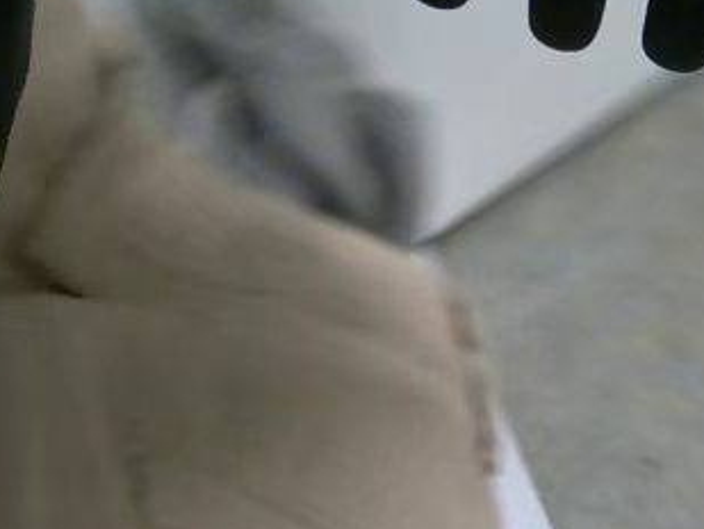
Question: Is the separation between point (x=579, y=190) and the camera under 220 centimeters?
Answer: yes

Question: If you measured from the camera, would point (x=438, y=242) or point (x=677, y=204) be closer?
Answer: point (x=677, y=204)

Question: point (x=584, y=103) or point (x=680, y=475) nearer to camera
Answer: point (x=680, y=475)

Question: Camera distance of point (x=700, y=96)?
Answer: 89.2 centimeters

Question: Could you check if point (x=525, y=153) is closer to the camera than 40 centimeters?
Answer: no

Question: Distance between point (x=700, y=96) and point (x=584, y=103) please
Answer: 11.3 centimeters

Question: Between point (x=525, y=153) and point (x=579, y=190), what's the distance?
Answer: 6.9 centimeters

